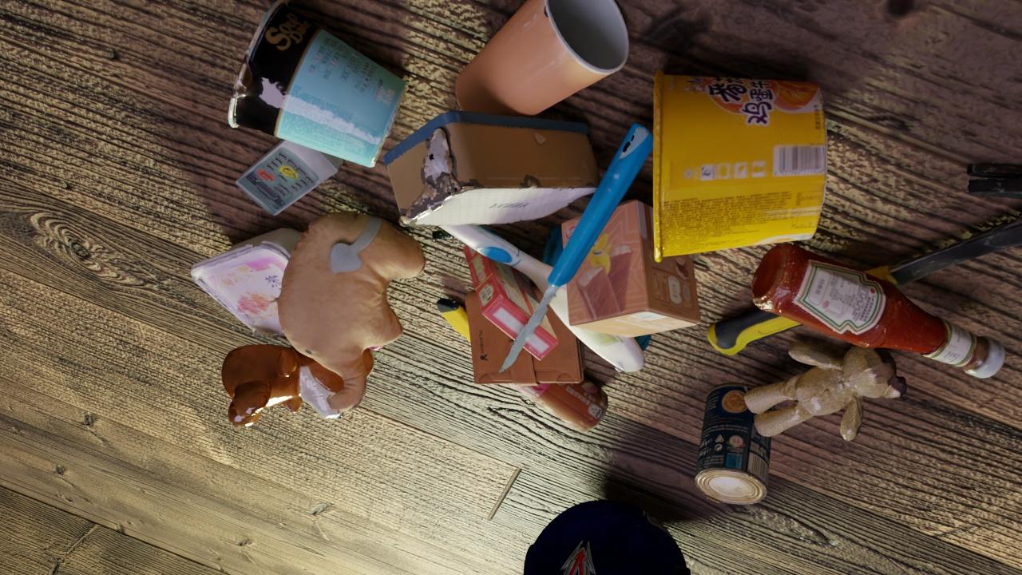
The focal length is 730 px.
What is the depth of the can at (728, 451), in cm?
80.4
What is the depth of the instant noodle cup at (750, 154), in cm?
52.3
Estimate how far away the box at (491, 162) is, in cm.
57.4
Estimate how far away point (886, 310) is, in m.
0.564
